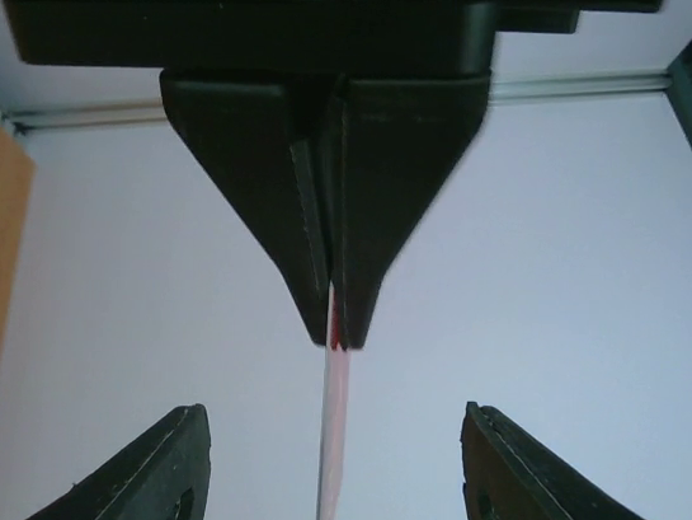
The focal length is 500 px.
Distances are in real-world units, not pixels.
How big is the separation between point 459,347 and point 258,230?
1.747 ft

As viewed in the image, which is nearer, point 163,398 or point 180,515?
point 180,515

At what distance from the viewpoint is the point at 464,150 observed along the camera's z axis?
7.5cm

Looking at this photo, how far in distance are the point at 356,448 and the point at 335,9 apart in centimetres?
54.8

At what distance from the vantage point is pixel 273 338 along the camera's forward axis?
60.6 cm

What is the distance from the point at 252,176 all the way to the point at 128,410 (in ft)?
1.891

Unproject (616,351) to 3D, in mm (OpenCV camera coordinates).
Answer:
(318, 108, 594)

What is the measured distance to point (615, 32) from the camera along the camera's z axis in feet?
2.126

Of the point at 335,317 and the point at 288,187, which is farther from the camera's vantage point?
the point at 335,317

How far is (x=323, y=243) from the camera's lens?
98mm

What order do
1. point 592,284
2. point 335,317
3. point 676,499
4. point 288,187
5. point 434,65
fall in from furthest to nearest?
point 592,284, point 676,499, point 335,317, point 288,187, point 434,65

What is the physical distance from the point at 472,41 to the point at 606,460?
1.995ft

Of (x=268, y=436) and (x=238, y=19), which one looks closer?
(x=238, y=19)

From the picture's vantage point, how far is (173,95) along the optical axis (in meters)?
0.074

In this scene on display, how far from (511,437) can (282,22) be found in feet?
0.229

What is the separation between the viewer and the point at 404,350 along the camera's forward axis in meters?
0.594

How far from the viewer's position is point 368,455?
55.2 centimetres

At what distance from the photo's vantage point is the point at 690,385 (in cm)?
58.0

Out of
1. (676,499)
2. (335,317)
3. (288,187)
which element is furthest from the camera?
(676,499)

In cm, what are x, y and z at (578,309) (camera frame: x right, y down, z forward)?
(28.3, 6.0, 61.3)

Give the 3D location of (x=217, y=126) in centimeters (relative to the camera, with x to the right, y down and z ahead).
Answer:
(-2.0, -2.1, 7.6)

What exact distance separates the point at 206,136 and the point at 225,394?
546 millimetres

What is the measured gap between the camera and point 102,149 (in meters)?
0.714
